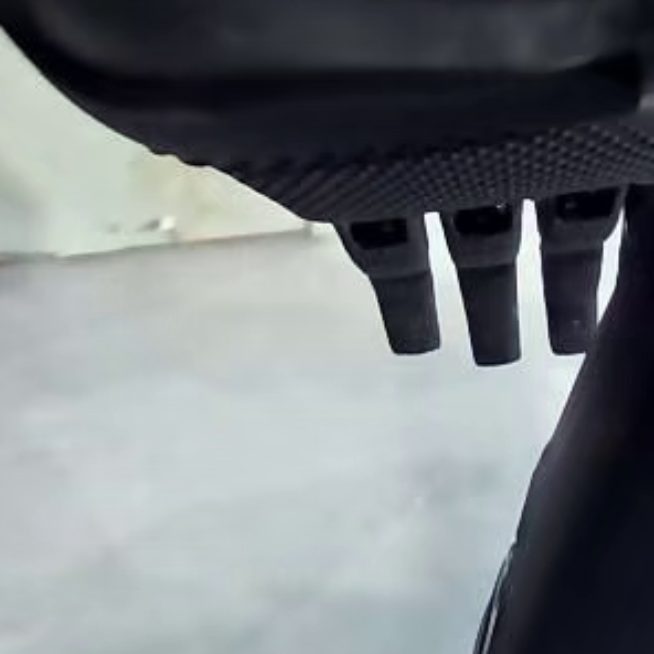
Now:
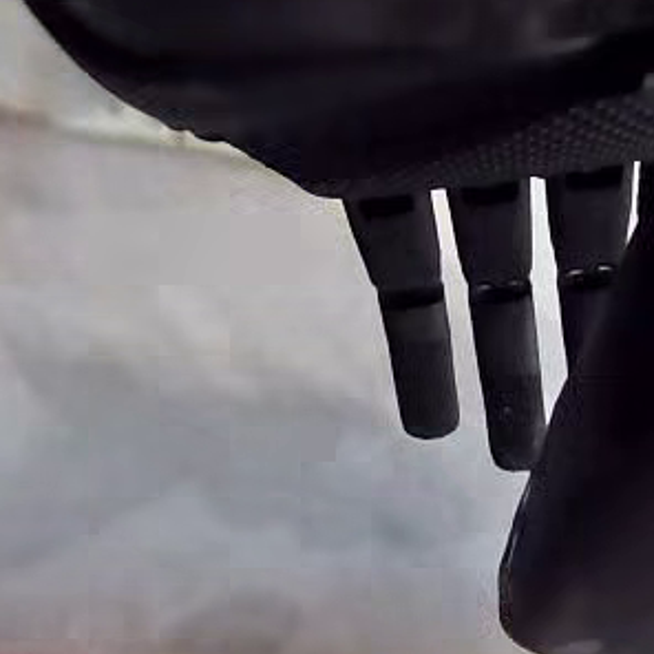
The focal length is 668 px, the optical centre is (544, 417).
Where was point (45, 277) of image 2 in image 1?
[101, 373]
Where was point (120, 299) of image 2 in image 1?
[171, 374]
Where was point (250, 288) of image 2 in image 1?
[276, 335]
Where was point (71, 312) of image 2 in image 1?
[134, 396]
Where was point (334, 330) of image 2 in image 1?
[357, 349]
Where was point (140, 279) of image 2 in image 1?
[182, 353]
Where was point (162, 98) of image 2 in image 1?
on the gripper
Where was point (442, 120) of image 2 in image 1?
on the gripper
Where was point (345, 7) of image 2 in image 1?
on the gripper
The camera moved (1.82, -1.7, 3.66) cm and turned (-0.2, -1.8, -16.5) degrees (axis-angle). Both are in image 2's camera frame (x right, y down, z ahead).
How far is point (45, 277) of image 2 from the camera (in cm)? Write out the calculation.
In image 1: (101, 373)
Lens distortion: small
Without the rotation = (101, 373) rotated by (0.2, 1.8, 16.5) degrees = (160, 253)
Disparity in x = 160 - 45 = 115 px
Pixels from centre = 160 - 544 = -384 px
Depth = (focal length * move right - pixels from centre * move ahead) / disparity = (668 * 1.82 - (-384) * 3.66) / 115 = (1215.76 - (-1405.44)) / 115 = 2621.2 / 115 = 22.8 cm
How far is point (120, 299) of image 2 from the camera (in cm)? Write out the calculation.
In image 1: (171, 374)
Lens distortion: small
Without the rotation = (171, 374) rotated by (0.2, 1.8, 16.5) degrees = (225, 273)
Disparity in x = 225 - 120 = 105 px
Pixels from centre = 225 - 544 = -319 px
Depth = (focal length * move right - pixels from centre * move ahead) / disparity = (668 * 1.82 - (-319) * 3.66) / 105 = (1215.76 - (-1167.54)) / 105 = 2383.3 / 105 = 22.7 cm
